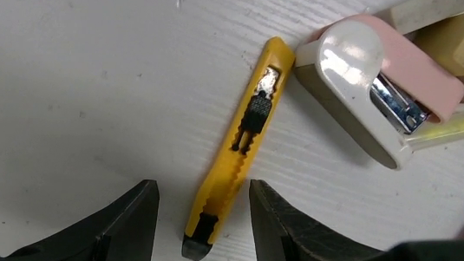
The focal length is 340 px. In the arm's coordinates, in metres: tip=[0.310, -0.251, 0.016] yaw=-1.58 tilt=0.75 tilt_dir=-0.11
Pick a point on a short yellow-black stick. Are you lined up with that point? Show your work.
Short yellow-black stick: pixel (239, 146)
Where the gripper would land if lowered vertically: (202, 185)
Offset right in the image ~ 0.017 m
Offset up in the image ~ 0.018 m
Image right, in the arm's axes = (cos(yaw), sin(yaw)) = (cos(-1.58), sin(-1.58)) = (-0.009, -1.000)
Image up, in the arm's axes = (-sin(yaw), cos(yaw)) = (1.000, -0.009)
Move = offset right * image right + offset up * image up = 0.017 * (-0.009, -1.000) + 0.018 * (1.000, -0.009) = (0.018, -0.017) m
Goal = tip + move = (0.310, -0.251) + (0.018, -0.017) = (0.328, -0.268) m
Length of the move = sqrt(0.018**2 + (-0.017)**2) = 0.025 m
Lined up (within 0.02 m)? 0.025 >= 0.02, so no
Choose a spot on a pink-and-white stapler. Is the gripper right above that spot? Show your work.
Pink-and-white stapler: pixel (387, 93)
Where the gripper would land if lowered vertically: (202, 185)
Offset right in the image ~ 0.072 m
Offset up in the image ~ 0.041 m
Image right, in the arm's axes = (cos(yaw), sin(yaw)) = (cos(-1.58), sin(-1.58)) = (-0.009, -1.000)
Image up, in the arm's axes = (-sin(yaw), cos(yaw)) = (1.000, -0.009)
Move = offset right * image right + offset up * image up = 0.072 * (-0.009, -1.000) + 0.041 * (1.000, -0.009) = (0.040, -0.072) m
Goal = tip + move = (0.310, -0.251) + (0.040, -0.072) = (0.350, -0.323) m
Length of the move = sqrt(0.040**2 + (-0.072)**2) = 0.082 m
Lined up (within 0.02 m)? 0.082 >= 0.02, so no
